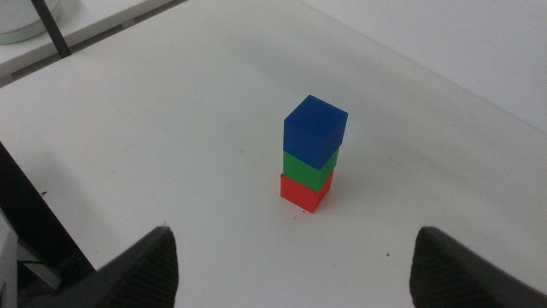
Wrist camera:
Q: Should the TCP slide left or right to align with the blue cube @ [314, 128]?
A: right
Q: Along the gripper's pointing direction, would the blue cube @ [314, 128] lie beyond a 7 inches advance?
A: yes
